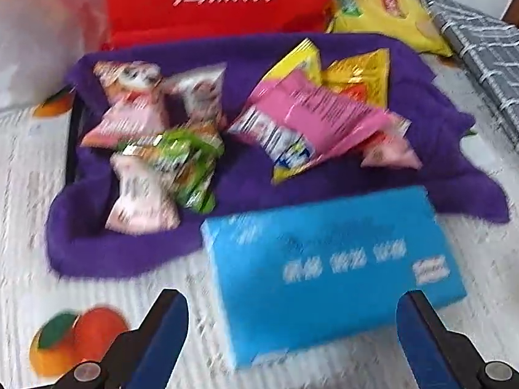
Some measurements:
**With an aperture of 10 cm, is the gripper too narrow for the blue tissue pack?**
no

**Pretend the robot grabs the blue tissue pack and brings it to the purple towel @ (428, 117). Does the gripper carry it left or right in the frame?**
right

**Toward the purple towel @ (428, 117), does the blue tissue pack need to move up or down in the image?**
up

